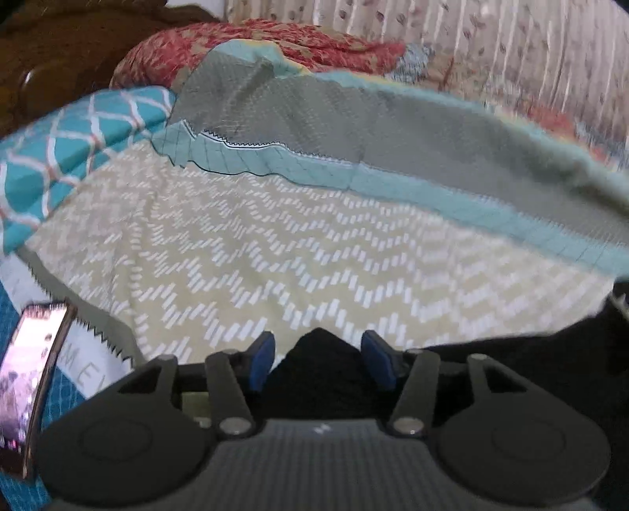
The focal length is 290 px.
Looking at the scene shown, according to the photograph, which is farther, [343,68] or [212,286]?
[343,68]

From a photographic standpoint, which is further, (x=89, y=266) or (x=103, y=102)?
(x=103, y=102)

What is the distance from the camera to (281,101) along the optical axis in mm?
517

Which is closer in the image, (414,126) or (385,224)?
(385,224)

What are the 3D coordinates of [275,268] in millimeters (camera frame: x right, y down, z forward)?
(-38, -2, 239)

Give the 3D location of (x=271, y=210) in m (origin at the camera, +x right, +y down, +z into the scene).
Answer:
(-0.056, -0.066, 0.314)

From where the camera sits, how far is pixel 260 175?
1.271 feet

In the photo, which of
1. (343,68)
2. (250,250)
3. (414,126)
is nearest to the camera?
(250,250)

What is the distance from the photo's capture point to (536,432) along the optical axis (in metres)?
0.048

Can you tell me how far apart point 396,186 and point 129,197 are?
1.218 feet

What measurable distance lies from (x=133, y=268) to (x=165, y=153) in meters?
0.323

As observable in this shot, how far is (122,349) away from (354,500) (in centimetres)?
17.5

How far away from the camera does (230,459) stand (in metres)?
0.049

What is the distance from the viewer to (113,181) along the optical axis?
358 mm

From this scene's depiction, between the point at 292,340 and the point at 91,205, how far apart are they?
1.185 ft

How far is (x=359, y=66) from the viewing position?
72.1 cm

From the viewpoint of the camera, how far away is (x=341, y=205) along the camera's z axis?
333mm

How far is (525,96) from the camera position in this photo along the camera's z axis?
2.332ft

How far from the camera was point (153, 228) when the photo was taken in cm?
27.6

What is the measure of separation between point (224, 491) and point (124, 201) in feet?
1.319

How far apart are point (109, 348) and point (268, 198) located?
241 mm

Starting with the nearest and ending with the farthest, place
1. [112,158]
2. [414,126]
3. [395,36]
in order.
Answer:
1. [112,158]
2. [414,126]
3. [395,36]

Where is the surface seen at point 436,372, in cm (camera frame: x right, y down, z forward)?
(3.5, 3.2, 8.3)
